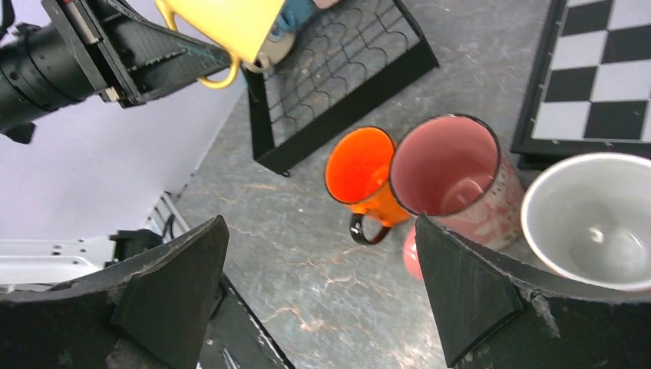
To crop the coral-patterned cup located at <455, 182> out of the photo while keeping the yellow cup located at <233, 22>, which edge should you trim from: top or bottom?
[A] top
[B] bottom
B

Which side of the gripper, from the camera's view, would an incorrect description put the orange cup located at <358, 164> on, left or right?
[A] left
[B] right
A

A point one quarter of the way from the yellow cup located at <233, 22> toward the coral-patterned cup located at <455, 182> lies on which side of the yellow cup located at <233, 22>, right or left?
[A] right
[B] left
A

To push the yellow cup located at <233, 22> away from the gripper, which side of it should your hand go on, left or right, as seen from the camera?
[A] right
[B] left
A

